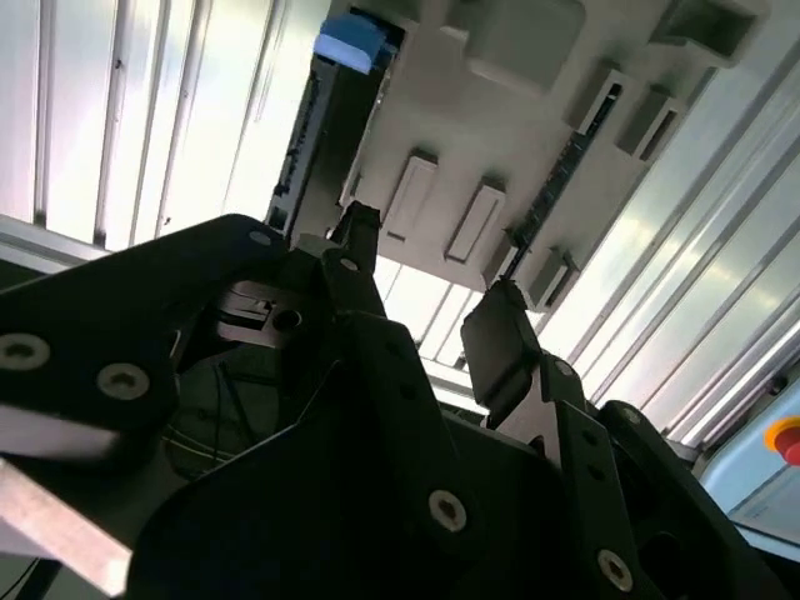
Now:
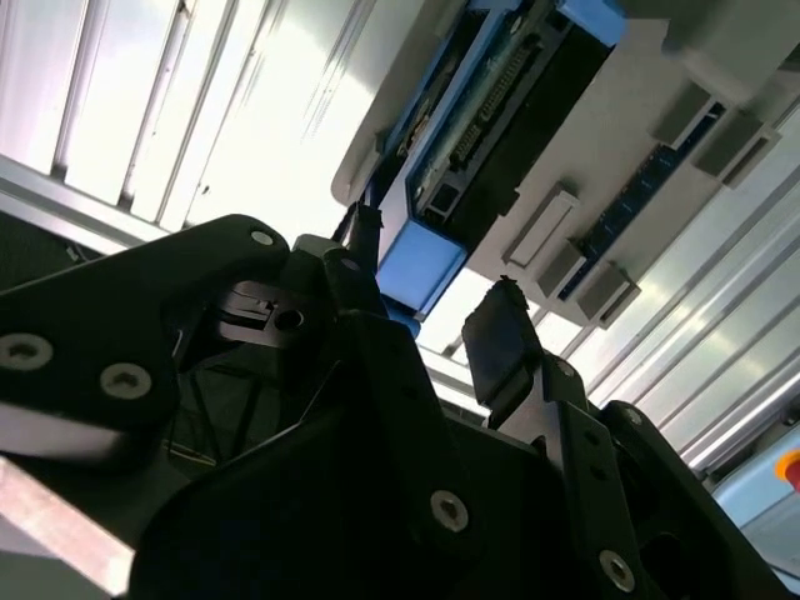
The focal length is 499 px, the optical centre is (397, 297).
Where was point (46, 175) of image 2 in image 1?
[30, 224]
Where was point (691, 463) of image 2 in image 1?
[684, 440]
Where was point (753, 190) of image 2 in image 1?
[687, 162]
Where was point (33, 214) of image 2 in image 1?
[23, 258]
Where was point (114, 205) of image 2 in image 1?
[90, 244]
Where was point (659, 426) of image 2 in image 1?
[641, 405]
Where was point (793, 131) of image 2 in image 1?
[715, 99]
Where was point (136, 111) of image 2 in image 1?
[94, 160]
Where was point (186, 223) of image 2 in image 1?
hidden
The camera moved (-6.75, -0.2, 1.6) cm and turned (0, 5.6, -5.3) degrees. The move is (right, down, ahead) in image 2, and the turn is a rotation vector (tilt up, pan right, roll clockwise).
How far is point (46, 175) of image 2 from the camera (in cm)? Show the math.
Same point in image 1: (30, 224)
Lens distortion: small
With the camera's turn undone = (30, 224) rotated by (0, -5.6, 5.3) degrees = (-42, 179)
Disparity in x = -42 - 46 = -88 px
Pixels from centre = -42 - 397 = -439 px
Depth = (focal length · move right - pixels from centre · move ahead) / disparity = (499 · (-6.75) - (-439) · 1.6) / (-88) = (-3368.25 - (-702.4)) / (-88) = -2665.85 / (-88) = 30.3 cm
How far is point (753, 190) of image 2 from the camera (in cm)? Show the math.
Same point in image 1: (687, 162)
Lens distortion: small
With the camera's turn undone = (687, 162) rotated by (0, -5.6, 5.3) degrees = (636, 193)
Disparity in x = 636 - 753 = -117 px
Pixels from centre = 636 - 397 = 239 px
Depth = (focal length · move right - pixels from centre · move ahead) / disparity = (499 · (-6.75) - 239 · 1.6) / (-117) = (-3368.25 - 382.4) / (-117) = -3750.65 / (-117) = 32.1 cm
